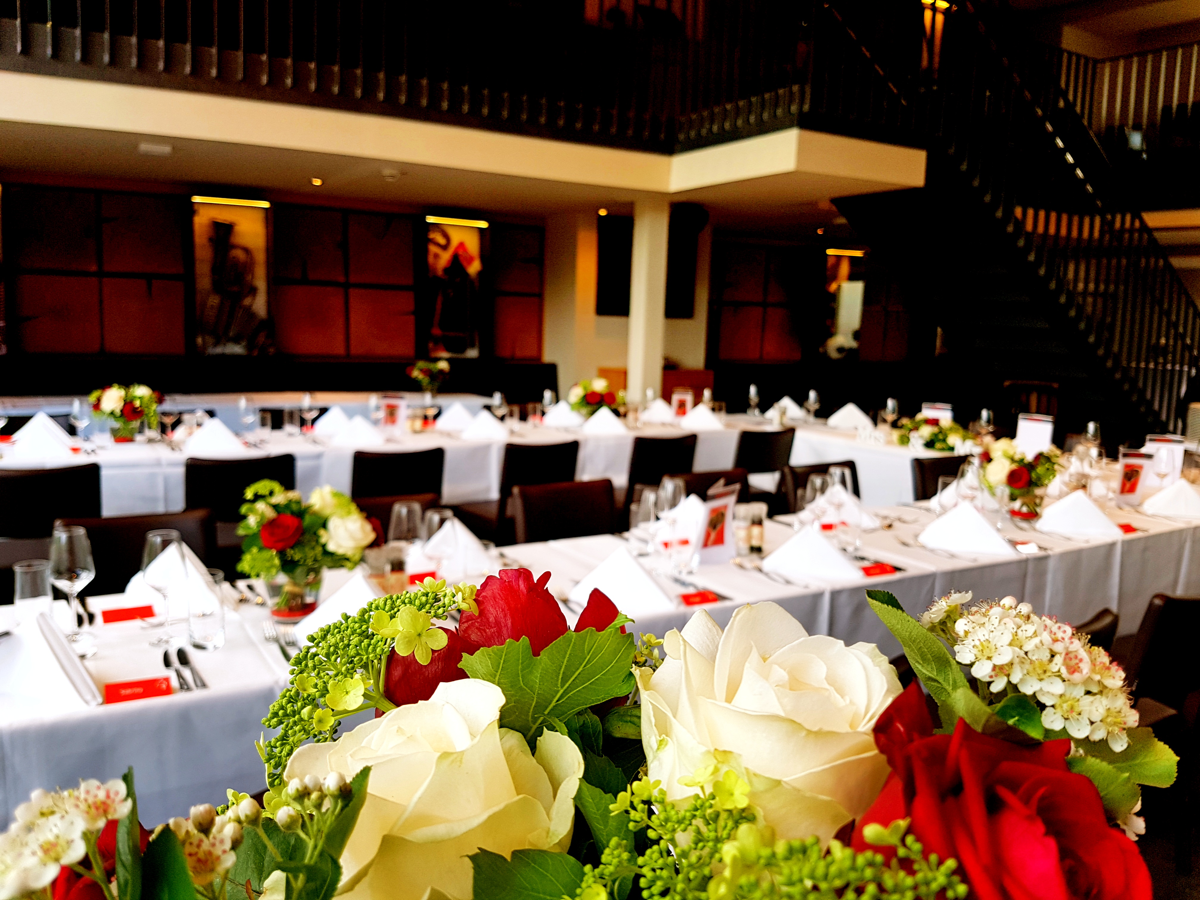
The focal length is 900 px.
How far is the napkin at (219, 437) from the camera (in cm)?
422.5
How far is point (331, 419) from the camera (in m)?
5.003
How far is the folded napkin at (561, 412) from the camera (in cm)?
563.1
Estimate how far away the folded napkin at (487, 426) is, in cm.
503.4
